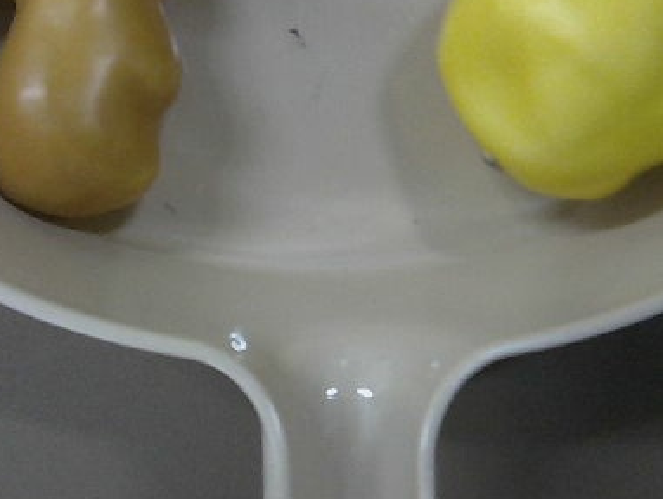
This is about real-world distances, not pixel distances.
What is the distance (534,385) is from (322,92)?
92 millimetres

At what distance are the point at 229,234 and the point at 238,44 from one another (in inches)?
1.86

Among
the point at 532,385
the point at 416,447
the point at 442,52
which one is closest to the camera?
the point at 416,447

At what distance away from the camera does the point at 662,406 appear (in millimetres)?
209

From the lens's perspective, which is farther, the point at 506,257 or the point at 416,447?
the point at 506,257

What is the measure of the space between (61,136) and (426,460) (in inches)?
4.05

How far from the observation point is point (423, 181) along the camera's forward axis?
205mm

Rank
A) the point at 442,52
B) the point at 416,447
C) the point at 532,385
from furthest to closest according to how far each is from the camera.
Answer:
the point at 532,385
the point at 442,52
the point at 416,447

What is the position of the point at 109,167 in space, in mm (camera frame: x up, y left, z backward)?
(18, 49, -178)

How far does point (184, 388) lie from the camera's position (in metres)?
0.203

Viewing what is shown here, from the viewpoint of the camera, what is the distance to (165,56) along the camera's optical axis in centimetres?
18.3

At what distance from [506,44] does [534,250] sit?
50mm

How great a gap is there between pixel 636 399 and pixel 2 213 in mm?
162

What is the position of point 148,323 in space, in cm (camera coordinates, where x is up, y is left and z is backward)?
(-1.5, 3.9, -16.7)

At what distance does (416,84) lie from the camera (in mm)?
204

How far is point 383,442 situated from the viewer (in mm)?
159

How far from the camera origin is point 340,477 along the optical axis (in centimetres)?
15.6

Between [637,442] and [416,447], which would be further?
[637,442]

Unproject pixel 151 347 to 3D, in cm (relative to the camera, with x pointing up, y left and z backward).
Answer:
(-2.0, 3.7, -16.3)

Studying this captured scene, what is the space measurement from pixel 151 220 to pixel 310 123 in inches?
1.84

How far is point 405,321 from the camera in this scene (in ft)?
0.594

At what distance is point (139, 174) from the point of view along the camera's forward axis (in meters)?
0.184

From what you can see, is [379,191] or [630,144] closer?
[630,144]
